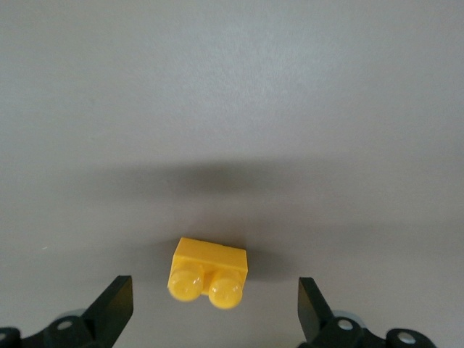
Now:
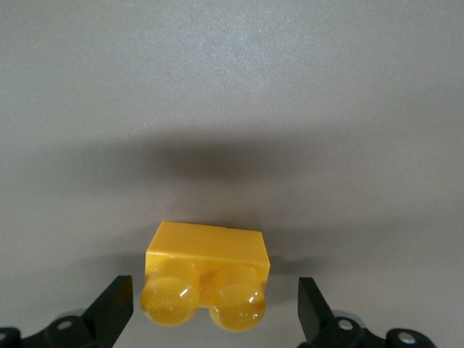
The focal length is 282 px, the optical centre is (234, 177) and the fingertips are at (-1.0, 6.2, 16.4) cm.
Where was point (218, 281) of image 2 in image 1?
[215, 278]
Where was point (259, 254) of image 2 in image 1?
[242, 263]
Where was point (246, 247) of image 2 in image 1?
[234, 258]
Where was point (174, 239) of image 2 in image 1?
[190, 249]
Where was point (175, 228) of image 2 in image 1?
[191, 241]
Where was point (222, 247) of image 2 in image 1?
[219, 257]
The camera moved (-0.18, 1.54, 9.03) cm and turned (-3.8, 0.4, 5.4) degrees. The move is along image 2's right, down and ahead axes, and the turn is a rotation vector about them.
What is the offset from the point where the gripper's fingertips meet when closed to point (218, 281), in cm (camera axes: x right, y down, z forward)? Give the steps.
In image 1: (215, 278)
Lens distortion: small
Without the rotation = (215, 278) rotated by (3.8, -0.4, -5.4) degrees = (222, 259)
Shift in y = 259 - 281 = -22 px
Pixels from centre = 259 - 177 = 82 px
Depth = (focal length × move down - pixels from centre × move ahead) / shift = (282 × 1.54 - 82 × 9.03) / (-22) = (434.28 - 740.46) / (-22) = -306.18 / (-22) = 13.9 cm
Right of the camera = (x - centre x) × depth / focal length = (218 - 234) × 13.9 / 282 = -0.8 cm
Down from the camera = (y - centre y) × depth / focal length = (281 - 177) × 13.9 / 282 = 5.1 cm
From the fingertips = (right, down, depth) - fingertips = (-0.8, 5.1, 13.9) - (-1.0, 6.2, 16.4) = (0.2, -1.1, -2.5) cm
Would closing now pinch that exact spot? maybe
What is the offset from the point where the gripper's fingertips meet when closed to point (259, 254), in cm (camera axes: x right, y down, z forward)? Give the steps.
In image 1: (242, 263)
Lens distortion: small, but there's too little parallax to triangulate reliably
Estimated depth ≈ 14.8 cm
Right of the camera = (x - centre x) × depth / focal length = (259 - 234) × 14.8 / 282 = 1.3 cm
Down from the camera = (y - centre y) × depth / focal length = (254 - 177) × 14.8 / 282 = 4.0 cm
From the fingertips = (right, down, depth) - fingertips = (1.3, 4.0, 14.8) - (-1.0, 6.2, 16.4) = (2.3, -2.2, -1.6) cm
Would closing now pinch that exact spot? no
